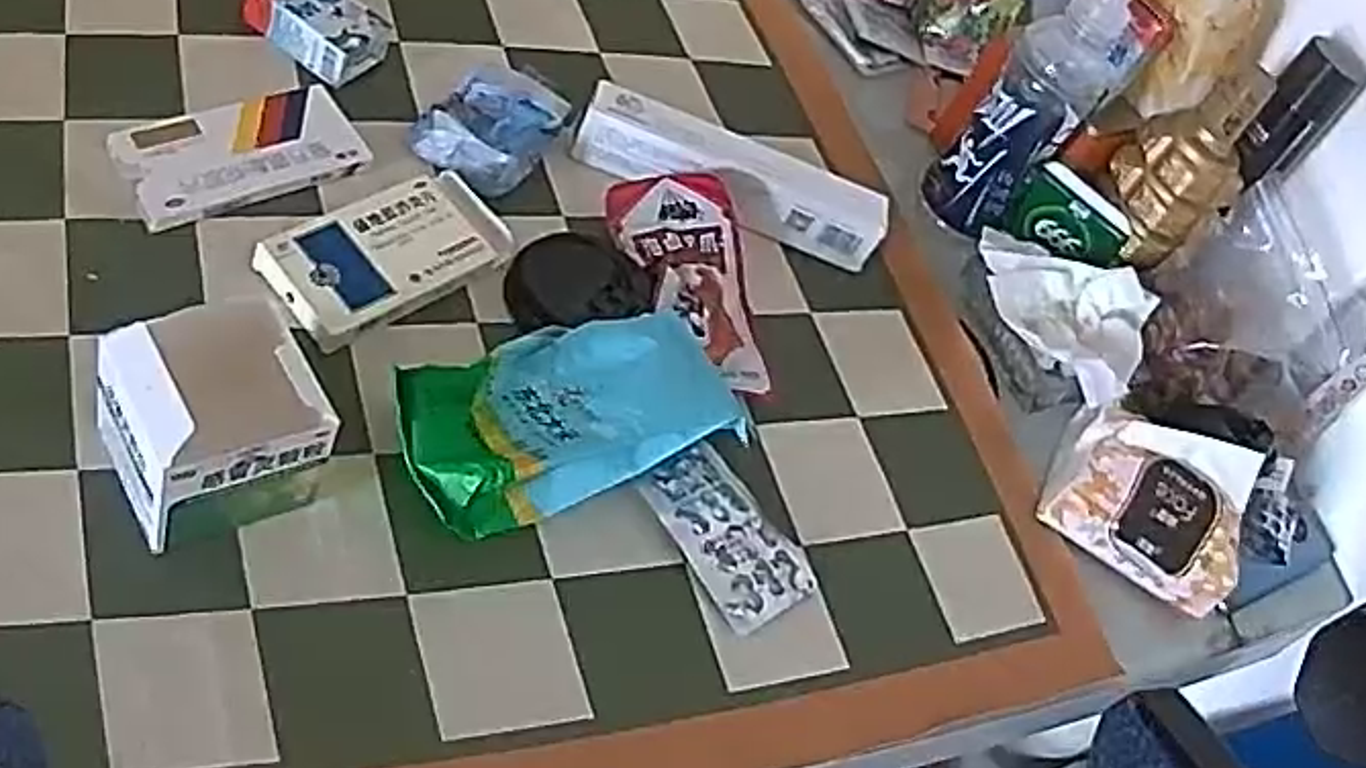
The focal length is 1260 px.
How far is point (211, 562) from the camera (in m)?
0.57
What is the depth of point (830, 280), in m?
0.83
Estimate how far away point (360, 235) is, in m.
0.71
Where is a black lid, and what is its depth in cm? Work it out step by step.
Pixel: (560, 276)
Opposite edges: (505, 288), (636, 267)
Size in the image = √((636 - 505)² + (288 - 267)²) = 133 px
Actual size ≈ 8.3 cm
Depth = focal length · actual size / size in the image = 1260 · 8.3 / 133 = 78.6 cm
